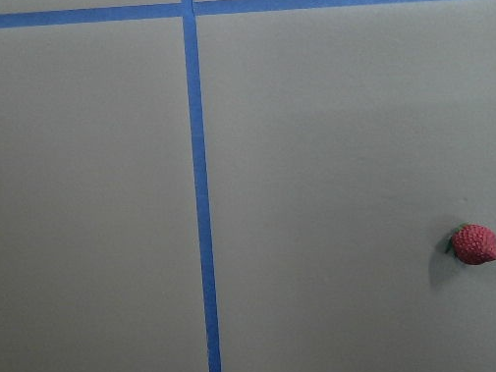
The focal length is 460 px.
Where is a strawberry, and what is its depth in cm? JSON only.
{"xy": [473, 242], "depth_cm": 33.6}
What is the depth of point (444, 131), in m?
0.353
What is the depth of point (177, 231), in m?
0.350
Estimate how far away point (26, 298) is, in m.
0.349
